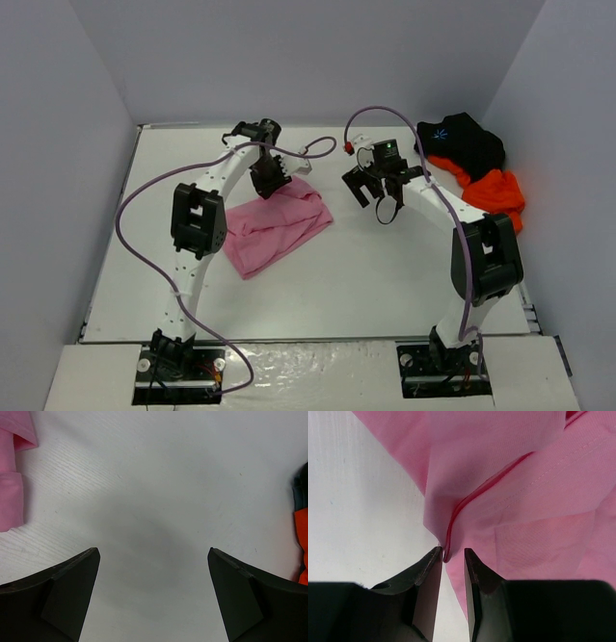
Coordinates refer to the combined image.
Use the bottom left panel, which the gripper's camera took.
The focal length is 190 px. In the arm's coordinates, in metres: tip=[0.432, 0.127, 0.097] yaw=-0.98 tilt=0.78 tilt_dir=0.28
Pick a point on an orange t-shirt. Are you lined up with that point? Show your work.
Orange t-shirt: pixel (302, 541)
Spot straight below the gripper: (131, 534)
Error right in the picture ~ 0.273 m
Error up in the picture ~ -0.023 m
Picture right, in the arm's axes = (cos(yaw), sin(yaw)) = (cos(-0.98), sin(-0.98)) = (0.557, -0.830)
Picture up, in the arm's axes = (-sin(yaw), cos(yaw)) = (0.830, 0.557)
Move = error right * picture right + error up * picture up = 0.273 * (0.557, -0.830) + (-0.023) * (0.830, 0.557) = (0.133, -0.239) m
New position = tip + move = (0.432, 0.127) + (0.133, -0.239) = (0.565, -0.112) m
Length of the move = sqrt(0.133**2 + (-0.239)**2) = 0.274 m
Lined up (within 0.02 m)? 0.274 >= 0.02, so no
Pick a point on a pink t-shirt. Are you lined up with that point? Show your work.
Pink t-shirt: pixel (9, 483)
Spot straight below the gripper: (131, 534)
Error right in the picture ~ -0.119 m
Error up in the picture ~ 0.057 m
Picture right, in the arm's axes = (cos(yaw), sin(yaw)) = (cos(-0.98), sin(-0.98)) = (0.557, -0.830)
Picture up, in the arm's axes = (-sin(yaw), cos(yaw)) = (0.830, 0.557)
Move = error right * picture right + error up * picture up = -0.119 * (0.557, -0.830) + 0.057 * (0.830, 0.557) = (-0.019, 0.131) m
New position = tip + move = (0.432, 0.127) + (-0.019, 0.131) = (0.413, 0.258) m
Length of the move = sqrt((-0.019)**2 + 0.131**2) = 0.132 m
Lined up (within 0.02 m)? 0.132 >= 0.02, so no
